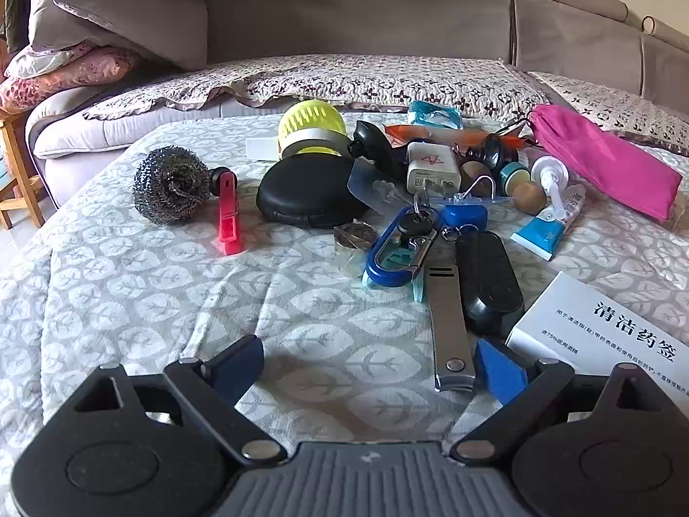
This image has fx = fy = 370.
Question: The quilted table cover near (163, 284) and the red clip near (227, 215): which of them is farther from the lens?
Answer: The red clip is further.

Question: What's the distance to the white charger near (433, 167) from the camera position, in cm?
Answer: The camera is 22.3 cm from the white charger near (433, 167).

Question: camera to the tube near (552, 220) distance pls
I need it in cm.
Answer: Roughly 20.7 cm from the viewpoint.

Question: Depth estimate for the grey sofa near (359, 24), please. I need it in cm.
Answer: About 116.9 cm from the camera.

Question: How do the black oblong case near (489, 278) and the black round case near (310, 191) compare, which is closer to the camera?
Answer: The black oblong case is closest.

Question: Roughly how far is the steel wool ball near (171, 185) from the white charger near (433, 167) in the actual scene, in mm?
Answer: Somewhere around 160 mm.

